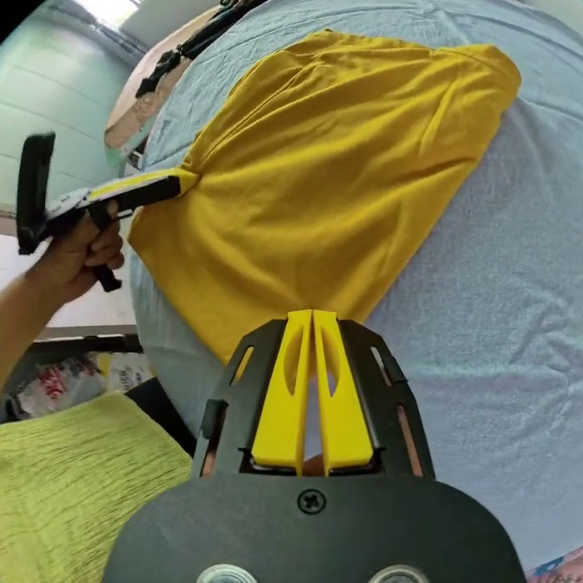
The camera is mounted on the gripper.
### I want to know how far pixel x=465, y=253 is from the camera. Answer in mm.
159 mm

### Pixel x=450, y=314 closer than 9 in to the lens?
yep

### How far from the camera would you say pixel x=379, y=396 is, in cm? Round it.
7 cm

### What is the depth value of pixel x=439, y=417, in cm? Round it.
15 cm

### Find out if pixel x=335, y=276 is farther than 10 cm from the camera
yep

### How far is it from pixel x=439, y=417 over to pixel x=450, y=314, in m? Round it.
0.09 m

